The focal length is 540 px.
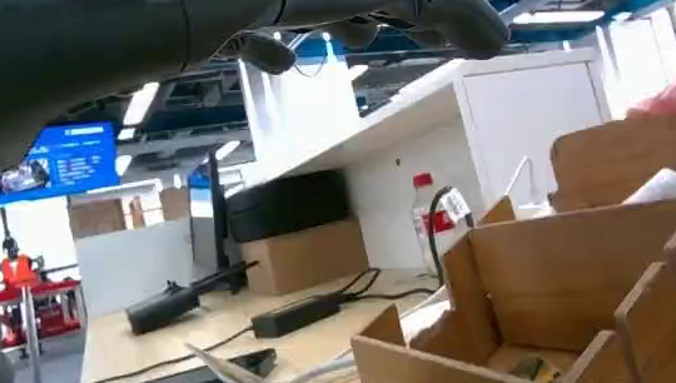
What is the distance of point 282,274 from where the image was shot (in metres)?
1.051

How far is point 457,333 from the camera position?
0.232 metres

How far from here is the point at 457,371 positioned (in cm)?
13.5

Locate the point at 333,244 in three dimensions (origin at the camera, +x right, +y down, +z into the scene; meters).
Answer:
(-0.007, 0.107, 1.098)

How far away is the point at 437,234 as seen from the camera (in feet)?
2.525

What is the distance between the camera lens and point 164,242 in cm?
159.3

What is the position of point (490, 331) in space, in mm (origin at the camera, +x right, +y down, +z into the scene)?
(68, 62, 238)

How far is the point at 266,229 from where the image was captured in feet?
3.540

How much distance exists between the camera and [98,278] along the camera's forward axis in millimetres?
1536

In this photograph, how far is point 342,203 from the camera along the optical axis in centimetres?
114.6

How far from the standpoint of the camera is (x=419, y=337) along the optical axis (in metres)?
0.229
